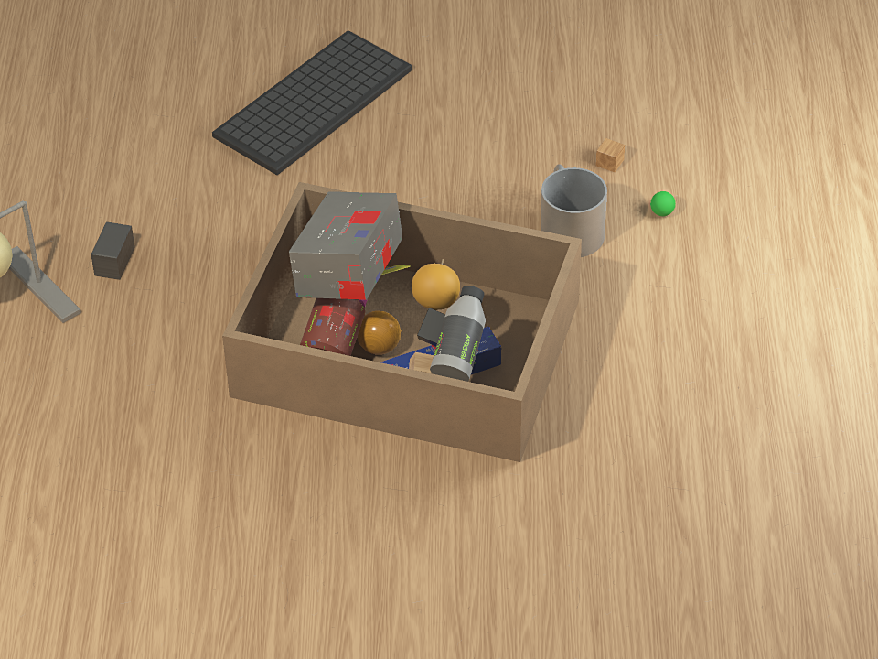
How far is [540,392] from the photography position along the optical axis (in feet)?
10.142

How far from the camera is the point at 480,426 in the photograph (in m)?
3.019

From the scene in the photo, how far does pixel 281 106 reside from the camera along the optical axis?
11.497 feet

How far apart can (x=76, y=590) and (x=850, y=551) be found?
96.2 cm

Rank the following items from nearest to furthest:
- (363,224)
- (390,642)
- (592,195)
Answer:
1. (390,642)
2. (363,224)
3. (592,195)

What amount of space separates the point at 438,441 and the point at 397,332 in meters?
0.171

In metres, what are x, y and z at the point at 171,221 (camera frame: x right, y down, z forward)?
(-0.381, -0.154, 3.361)

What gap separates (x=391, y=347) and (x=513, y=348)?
0.166 metres

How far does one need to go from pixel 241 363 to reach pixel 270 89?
0.611 m

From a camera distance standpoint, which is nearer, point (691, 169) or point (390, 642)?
point (390, 642)

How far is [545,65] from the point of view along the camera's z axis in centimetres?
358.2

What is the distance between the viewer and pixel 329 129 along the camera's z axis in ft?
11.390

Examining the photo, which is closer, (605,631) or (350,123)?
(605,631)

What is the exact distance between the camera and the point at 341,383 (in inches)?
119.69

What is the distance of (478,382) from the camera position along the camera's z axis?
314.0cm

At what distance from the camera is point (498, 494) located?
3012 mm

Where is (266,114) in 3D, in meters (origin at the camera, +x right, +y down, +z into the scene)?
(-0.255, -0.317, 3.488)
